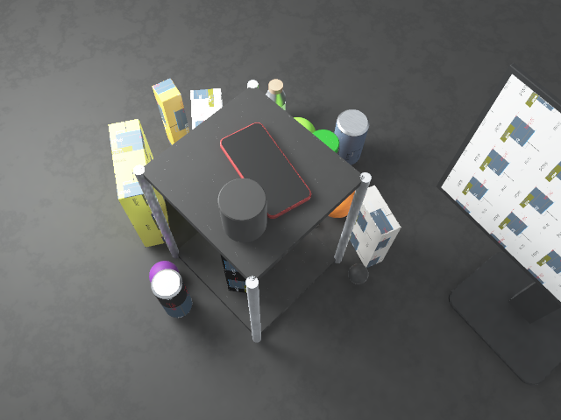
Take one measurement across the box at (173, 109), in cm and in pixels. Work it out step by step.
Actual size ≈ 4.4 cm
Opposite edges: (161, 114), (183, 107)
Size in pixels = √((183 - 161)² + (114 - 107)²) = 23 px
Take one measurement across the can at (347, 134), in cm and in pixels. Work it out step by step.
Actual size ≈ 6.0 cm
Opposite edges: (335, 131), (363, 140)
Size in pixels = √((363 - 335)² + (140 - 131)²) = 29 px
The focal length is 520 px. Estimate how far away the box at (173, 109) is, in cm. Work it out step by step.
Depth = focal length · actual size / size in pixels = 520 · 4.4 / 23 = 99.5 cm
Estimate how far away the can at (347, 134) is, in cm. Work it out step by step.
Depth = focal length · actual size / size in pixels = 520 · 6.0 / 29 = 107.6 cm
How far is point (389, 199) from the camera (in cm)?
110.9
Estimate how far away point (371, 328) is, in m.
0.986
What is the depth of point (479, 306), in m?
0.999
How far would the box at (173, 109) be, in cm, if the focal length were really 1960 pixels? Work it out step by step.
Depth = focal length · actual size / size in pixels = 1960 · 4.4 / 23 = 375.0 cm
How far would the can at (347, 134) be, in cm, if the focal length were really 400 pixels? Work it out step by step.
Depth = focal length · actual size / size in pixels = 400 · 6.0 / 29 = 82.8 cm
